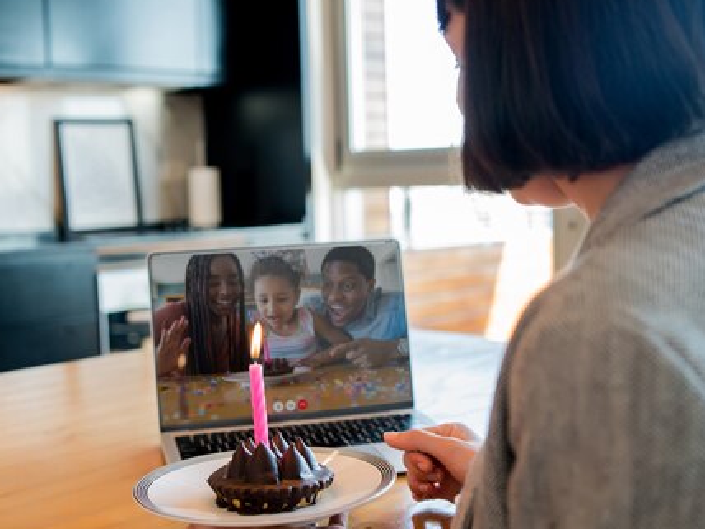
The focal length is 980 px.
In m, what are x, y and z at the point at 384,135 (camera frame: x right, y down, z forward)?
(0.14, -0.56, 4.29)

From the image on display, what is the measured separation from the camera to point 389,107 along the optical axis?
4297 millimetres

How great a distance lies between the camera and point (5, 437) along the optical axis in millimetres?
1355

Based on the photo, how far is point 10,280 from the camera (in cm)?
323

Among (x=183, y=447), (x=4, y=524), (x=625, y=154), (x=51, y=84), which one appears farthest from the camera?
(x=51, y=84)

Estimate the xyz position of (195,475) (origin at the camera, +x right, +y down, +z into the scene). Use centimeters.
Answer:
(-17, 22, 103)

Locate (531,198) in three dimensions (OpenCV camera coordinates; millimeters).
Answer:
(158, -58, 871)

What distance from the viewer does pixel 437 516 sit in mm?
1039

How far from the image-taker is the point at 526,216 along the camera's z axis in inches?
150

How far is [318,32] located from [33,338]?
1870 millimetres

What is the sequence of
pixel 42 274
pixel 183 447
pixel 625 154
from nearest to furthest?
pixel 625 154, pixel 183 447, pixel 42 274

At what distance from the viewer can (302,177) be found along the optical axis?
13.7 feet

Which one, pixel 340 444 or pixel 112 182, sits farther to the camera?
pixel 112 182

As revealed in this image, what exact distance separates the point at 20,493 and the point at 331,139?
335 centimetres

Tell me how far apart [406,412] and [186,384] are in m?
0.31

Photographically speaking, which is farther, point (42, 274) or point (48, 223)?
point (48, 223)

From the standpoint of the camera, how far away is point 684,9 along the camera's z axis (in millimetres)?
703

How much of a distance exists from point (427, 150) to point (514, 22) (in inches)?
131

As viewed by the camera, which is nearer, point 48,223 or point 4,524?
point 4,524

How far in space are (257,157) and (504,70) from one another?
12.0 ft

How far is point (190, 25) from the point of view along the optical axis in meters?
3.99

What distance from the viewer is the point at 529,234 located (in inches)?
151

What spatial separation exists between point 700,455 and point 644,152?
25 centimetres
